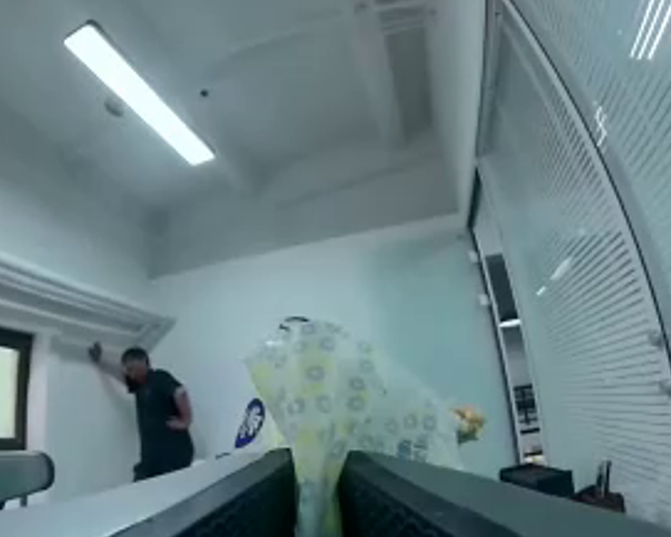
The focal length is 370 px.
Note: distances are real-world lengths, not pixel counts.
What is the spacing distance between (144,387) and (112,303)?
2.405 ft

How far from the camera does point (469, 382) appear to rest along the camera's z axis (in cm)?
253.4

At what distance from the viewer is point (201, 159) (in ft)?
8.121

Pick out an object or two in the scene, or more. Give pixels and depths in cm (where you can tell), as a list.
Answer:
- ceiling light [142, 95]: 187.0 cm
- packet [315, 473]

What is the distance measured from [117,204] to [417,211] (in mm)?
2888

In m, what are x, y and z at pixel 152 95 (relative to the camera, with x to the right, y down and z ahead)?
(-1.052, -1.005, 1.891)

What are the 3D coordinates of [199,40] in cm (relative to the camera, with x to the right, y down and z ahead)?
(-93.6, -159.1, 225.2)

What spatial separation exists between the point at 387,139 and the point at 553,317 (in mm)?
2582

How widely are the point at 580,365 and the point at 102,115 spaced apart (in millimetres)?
3387

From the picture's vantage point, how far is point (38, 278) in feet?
6.867

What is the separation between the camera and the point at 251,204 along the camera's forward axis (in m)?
3.647

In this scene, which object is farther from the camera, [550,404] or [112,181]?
[112,181]

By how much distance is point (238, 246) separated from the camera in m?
3.494

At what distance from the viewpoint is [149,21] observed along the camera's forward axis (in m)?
2.015

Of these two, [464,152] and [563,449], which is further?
[464,152]

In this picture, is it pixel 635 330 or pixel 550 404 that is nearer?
pixel 635 330

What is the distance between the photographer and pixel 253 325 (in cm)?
316.0

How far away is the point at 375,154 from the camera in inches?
138.28
